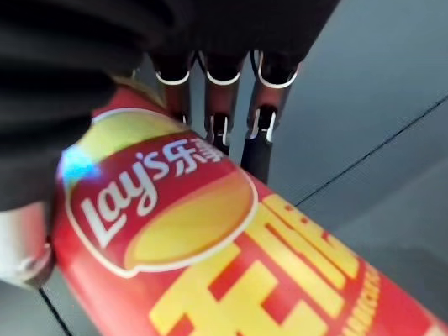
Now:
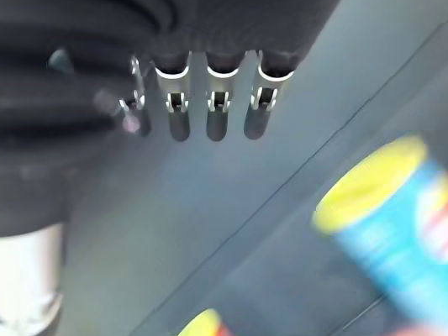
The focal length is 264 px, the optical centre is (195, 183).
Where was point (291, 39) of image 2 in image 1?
on the gripper
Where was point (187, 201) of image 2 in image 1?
hidden
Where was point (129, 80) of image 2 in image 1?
on the gripper
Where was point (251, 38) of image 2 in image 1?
on the gripper
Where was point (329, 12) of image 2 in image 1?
on the gripper
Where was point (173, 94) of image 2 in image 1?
on the gripper
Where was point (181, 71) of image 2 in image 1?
on the gripper
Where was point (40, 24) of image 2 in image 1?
on the gripper
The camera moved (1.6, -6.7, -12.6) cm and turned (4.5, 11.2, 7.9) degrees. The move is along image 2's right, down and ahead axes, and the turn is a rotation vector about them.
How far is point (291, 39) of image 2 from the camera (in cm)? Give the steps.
Match in image 1: it moves with the camera, so can't triangulate
Depth ≈ 6.8 cm
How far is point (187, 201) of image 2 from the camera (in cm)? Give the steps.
Match in image 1: hidden, so can't triangulate
Depth ≈ 40.3 cm
